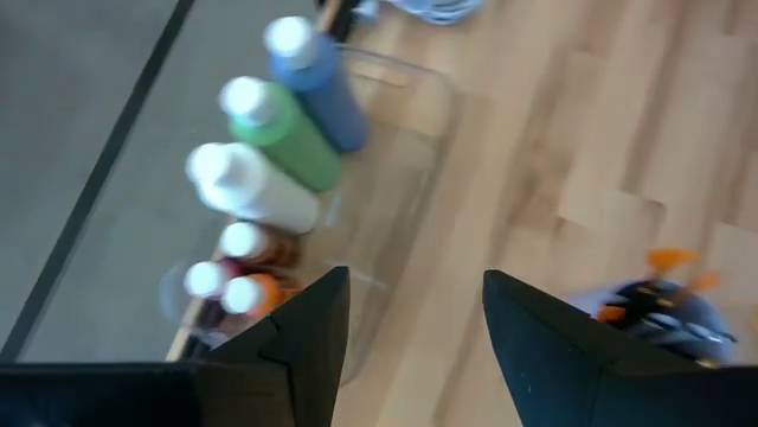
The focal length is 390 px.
Scanning this image right to left, as in Arabic, would you reach the cup at 704,323 before or after the centre?
Before
Scanning the image from left to right, would you reach the cup at 704,323 before or after the gripper?
After
